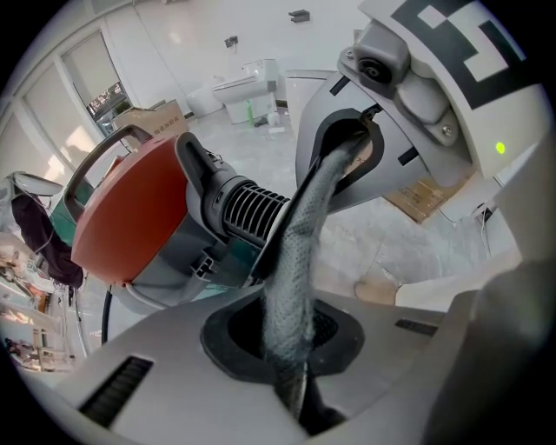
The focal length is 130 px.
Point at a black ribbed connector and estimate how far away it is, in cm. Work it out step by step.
Pixel: (252, 209)
Endpoints: (237, 237), (264, 189)
Apparent size = √((264 − 237)² + (237 − 189)²) = 55 px
True size ≈ 4.1 cm
Depth = focal length × true size ÷ apparent size = 130 × 4.1 ÷ 55 = 9.7 cm
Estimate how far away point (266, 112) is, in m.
1.28
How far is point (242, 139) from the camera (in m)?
0.98
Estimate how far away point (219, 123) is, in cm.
131.9
